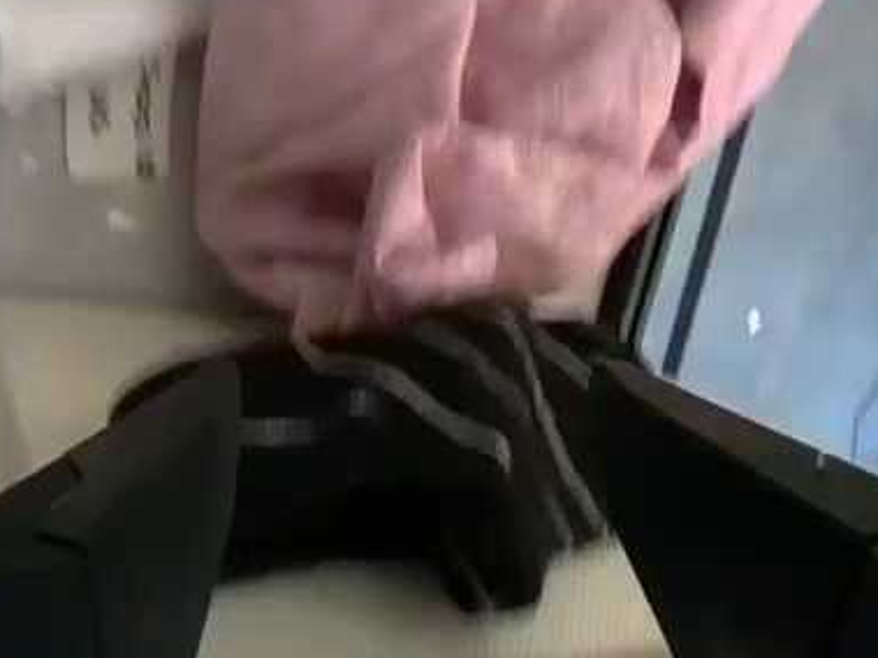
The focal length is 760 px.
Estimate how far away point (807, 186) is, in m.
1.865
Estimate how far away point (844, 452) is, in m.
2.281
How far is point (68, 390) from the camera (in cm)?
22.0
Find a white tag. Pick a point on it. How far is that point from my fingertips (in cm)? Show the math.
Where the fingertips would meet: at (418, 407), depth ≈ 10.9 cm
White tag: at (119, 107), depth ≈ 25.5 cm
Forward = object depth - fingertip depth = 25.5 - 10.9 = 14.6 cm
Right of the fingertips ≈ -8.7 cm
Down from the fingertips ≈ -7.6 cm
Total distance = √(forward² + right² + down²) = √(14.6² + (-8.7)² + (-7.6)²) = 18.6 cm
